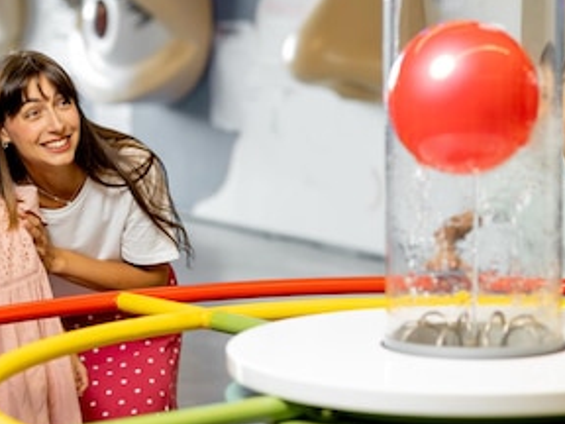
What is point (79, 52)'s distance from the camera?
960 centimetres

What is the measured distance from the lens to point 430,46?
1955 mm

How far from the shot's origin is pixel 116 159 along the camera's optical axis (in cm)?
323

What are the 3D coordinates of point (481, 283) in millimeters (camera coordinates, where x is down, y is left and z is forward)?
(96, -266, 2108)

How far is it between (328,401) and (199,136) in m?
7.83

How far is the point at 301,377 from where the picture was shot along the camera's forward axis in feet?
5.82

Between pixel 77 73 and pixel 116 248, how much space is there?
21.7 feet

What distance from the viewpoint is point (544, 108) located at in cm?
207

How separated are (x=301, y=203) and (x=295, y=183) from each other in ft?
0.39

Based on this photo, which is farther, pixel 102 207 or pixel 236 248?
pixel 236 248

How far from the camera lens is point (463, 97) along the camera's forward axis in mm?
1884

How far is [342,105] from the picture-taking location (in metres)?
8.24

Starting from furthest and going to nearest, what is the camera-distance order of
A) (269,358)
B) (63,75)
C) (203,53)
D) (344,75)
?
(203,53), (344,75), (63,75), (269,358)

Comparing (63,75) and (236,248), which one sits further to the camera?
(236,248)

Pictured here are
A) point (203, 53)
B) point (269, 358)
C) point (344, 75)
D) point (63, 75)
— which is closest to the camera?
point (269, 358)

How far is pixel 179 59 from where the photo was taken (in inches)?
358

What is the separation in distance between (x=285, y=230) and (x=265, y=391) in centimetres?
702

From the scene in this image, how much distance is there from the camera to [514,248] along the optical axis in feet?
6.91

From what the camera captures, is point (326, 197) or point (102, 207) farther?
point (326, 197)

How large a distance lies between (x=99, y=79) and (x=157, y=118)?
671 mm

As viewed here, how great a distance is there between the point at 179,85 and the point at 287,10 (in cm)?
94

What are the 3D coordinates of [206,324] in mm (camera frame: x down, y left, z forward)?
(158, 105, 2235)

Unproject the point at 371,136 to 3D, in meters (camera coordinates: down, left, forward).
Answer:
(-0.38, -0.45, 8.04)
